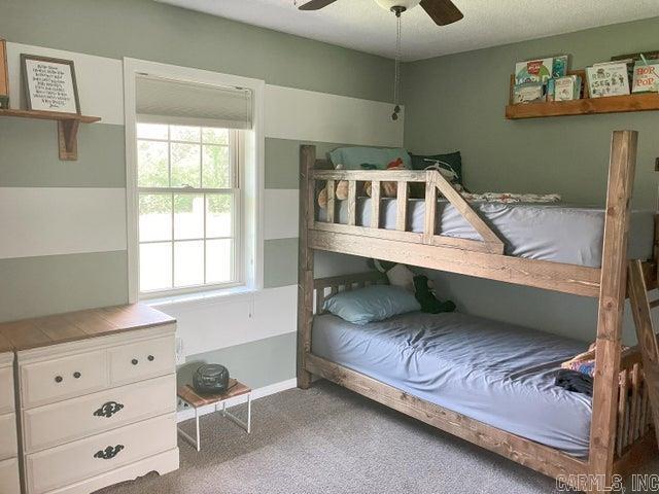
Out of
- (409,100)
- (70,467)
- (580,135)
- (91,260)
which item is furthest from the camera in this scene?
(409,100)

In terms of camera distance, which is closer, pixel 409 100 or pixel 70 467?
pixel 70 467

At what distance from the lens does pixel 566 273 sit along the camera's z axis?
235cm

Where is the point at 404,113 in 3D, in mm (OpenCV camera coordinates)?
(593, -1060, 4355)

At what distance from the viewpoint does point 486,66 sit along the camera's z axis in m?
3.78

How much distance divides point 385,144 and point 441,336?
64.3 inches

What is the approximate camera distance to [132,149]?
2922 millimetres

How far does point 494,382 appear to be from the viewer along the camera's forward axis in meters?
2.67

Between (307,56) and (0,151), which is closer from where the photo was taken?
(0,151)

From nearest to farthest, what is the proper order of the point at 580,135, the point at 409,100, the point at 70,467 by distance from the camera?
the point at 70,467
the point at 580,135
the point at 409,100

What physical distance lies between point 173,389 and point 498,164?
257 cm

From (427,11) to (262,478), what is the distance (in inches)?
88.6

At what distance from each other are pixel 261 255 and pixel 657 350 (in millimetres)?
2232

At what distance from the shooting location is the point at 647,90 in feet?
9.90

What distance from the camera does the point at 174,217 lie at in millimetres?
3266

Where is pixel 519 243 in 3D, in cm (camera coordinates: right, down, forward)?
(88, -2, 253)

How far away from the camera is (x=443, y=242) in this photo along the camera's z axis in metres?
2.81

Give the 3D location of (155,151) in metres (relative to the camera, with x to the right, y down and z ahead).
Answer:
(-1.00, -0.55, 3.16)

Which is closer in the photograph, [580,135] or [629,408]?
[629,408]

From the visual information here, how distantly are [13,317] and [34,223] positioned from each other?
0.46m

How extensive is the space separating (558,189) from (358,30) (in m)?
1.62

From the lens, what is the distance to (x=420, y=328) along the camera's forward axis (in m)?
3.45

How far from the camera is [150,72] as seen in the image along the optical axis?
116 inches
